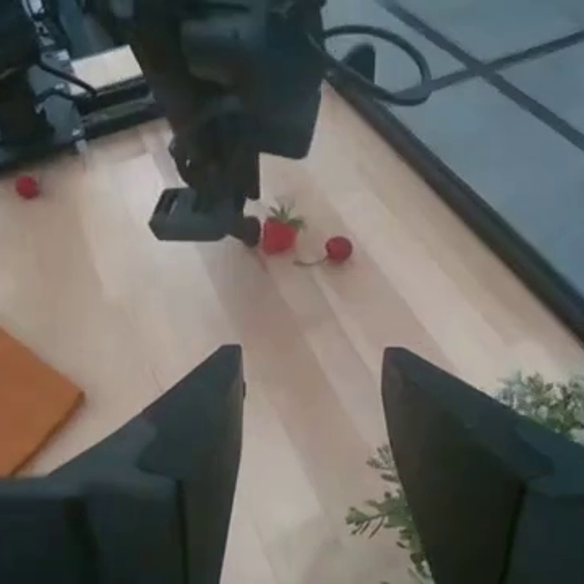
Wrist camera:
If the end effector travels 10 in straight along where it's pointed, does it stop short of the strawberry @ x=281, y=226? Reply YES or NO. YES
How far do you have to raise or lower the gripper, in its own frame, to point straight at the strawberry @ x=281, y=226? down 2.3 in
